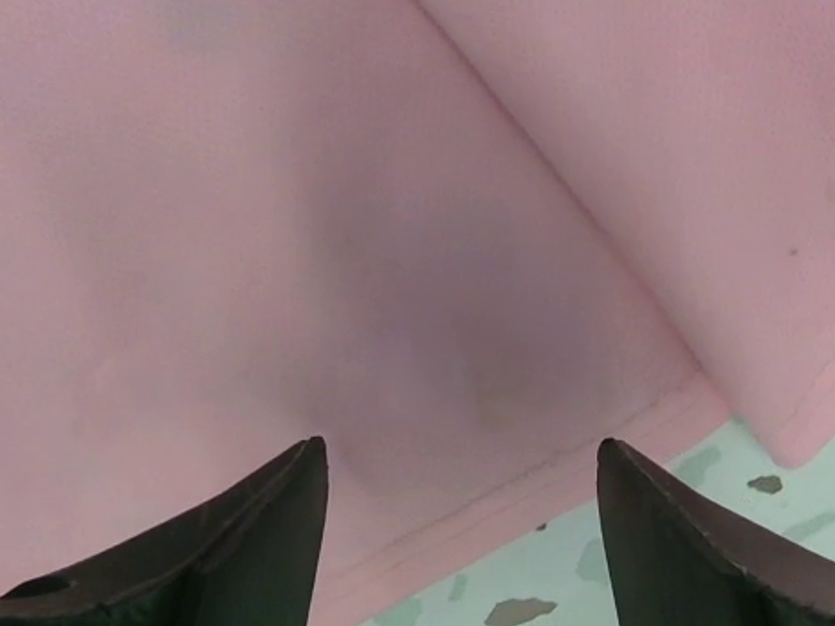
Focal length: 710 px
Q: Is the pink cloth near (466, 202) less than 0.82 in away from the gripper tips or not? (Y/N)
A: N
